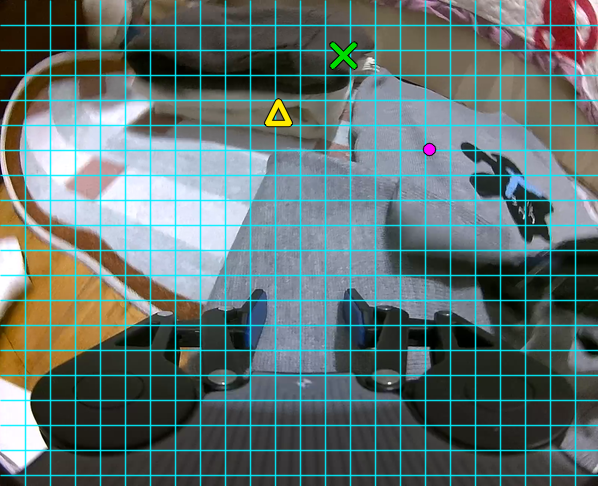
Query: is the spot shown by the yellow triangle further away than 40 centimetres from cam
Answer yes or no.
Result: No
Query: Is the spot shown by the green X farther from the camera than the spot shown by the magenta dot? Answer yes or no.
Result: No
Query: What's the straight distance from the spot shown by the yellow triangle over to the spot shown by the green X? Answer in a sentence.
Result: distance from the spot shown by the yellow triangle to the spot shown by the green X is roughly 9.5 centimetres
